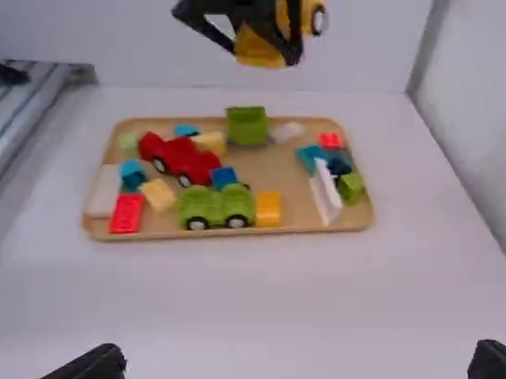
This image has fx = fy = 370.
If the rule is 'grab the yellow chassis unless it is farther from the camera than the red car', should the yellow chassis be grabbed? yes
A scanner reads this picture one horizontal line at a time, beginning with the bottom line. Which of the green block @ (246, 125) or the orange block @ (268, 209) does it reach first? the orange block
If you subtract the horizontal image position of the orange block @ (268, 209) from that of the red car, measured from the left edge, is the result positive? no
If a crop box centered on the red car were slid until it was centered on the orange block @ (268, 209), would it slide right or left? right
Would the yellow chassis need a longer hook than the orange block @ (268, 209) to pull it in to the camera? no
